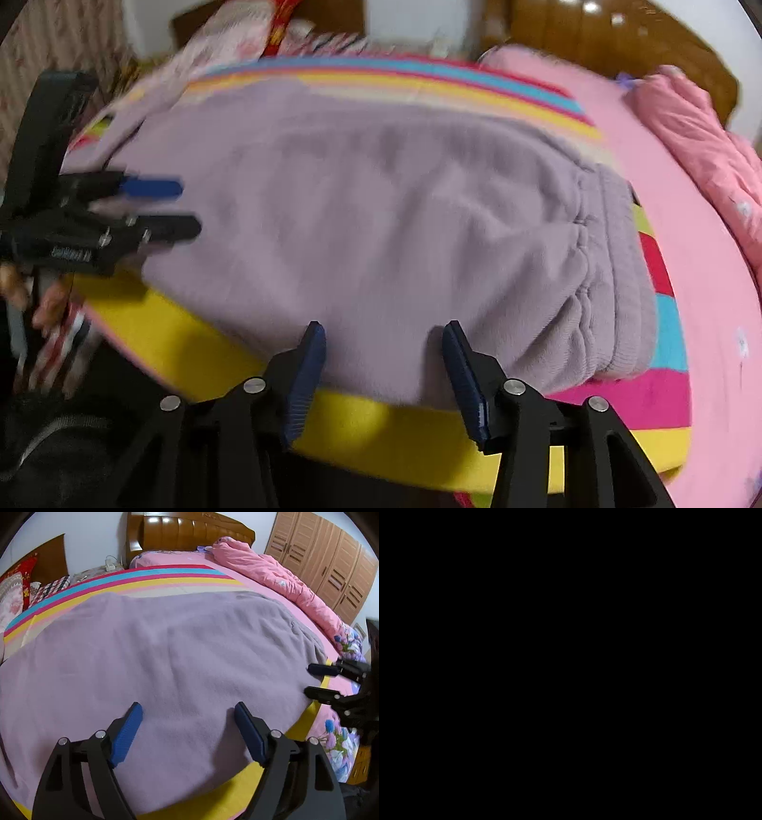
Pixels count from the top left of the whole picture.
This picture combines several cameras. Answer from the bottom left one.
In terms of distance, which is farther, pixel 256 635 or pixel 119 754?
pixel 256 635

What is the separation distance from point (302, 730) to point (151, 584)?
39.5 centimetres

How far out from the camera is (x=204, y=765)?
0.308 ft

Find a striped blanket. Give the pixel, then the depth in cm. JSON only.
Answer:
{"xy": [165, 581], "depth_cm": 31.8}

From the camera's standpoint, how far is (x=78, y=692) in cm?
11.7

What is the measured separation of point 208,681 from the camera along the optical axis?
136mm

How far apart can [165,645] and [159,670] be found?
3.3 cm

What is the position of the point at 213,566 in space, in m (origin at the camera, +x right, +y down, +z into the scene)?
(0.188, -0.769, 0.896)

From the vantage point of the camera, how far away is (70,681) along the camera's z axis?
0.121 m

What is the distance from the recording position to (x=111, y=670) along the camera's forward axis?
13.7 centimetres

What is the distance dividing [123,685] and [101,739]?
0.227 ft

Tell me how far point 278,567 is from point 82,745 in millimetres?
1463

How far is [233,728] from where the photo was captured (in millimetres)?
112

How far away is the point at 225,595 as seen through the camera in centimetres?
25.7

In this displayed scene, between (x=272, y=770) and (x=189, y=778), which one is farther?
(x=189, y=778)

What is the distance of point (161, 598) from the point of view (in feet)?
0.756

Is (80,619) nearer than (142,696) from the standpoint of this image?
No

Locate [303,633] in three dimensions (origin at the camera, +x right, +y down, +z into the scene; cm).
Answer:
(23.0, -7.1, 22.2)
